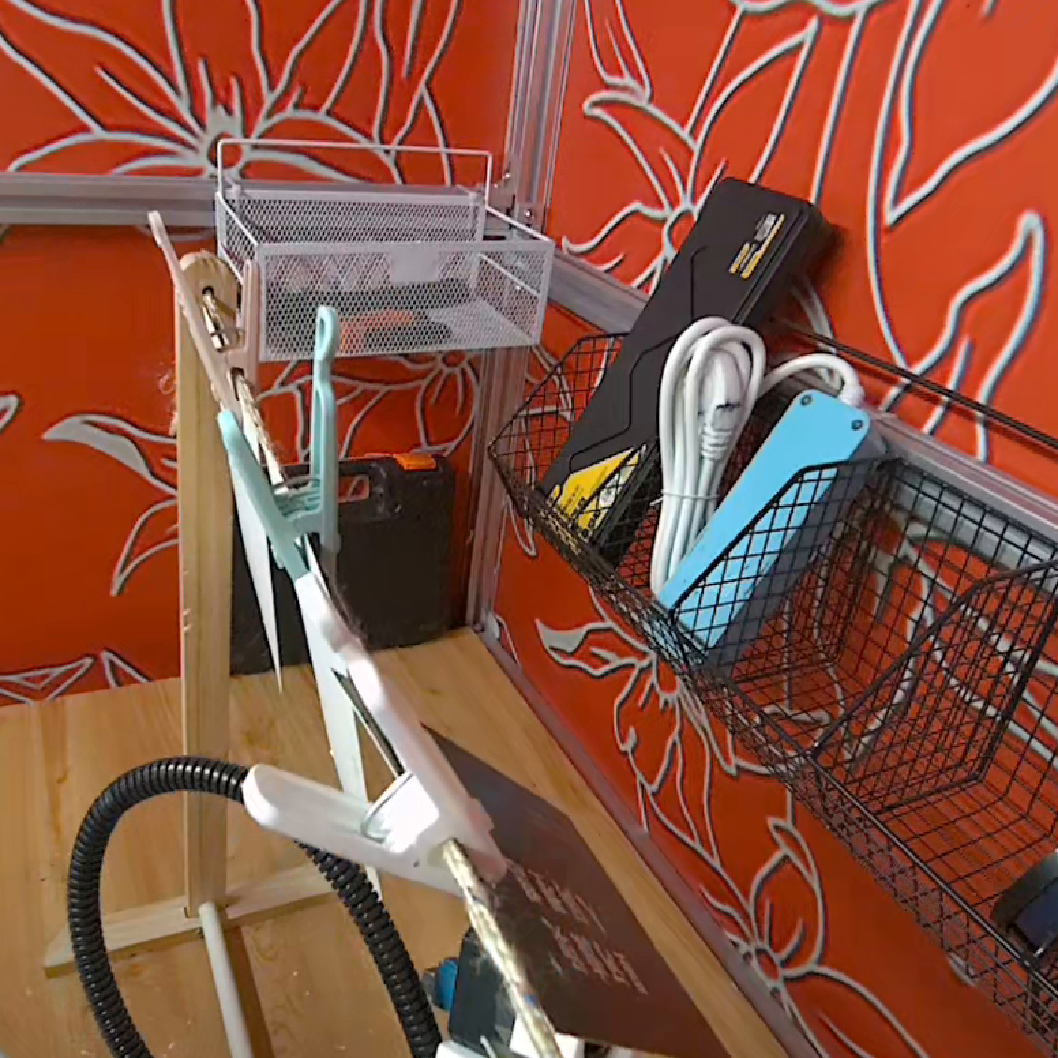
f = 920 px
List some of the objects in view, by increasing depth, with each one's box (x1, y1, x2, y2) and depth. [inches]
blue power strip: [659, 389, 878, 667], 19.9 in
white coiled cable: [650, 316, 863, 593], 20.6 in
white mesh basket: [215, 142, 554, 360], 28.7 in

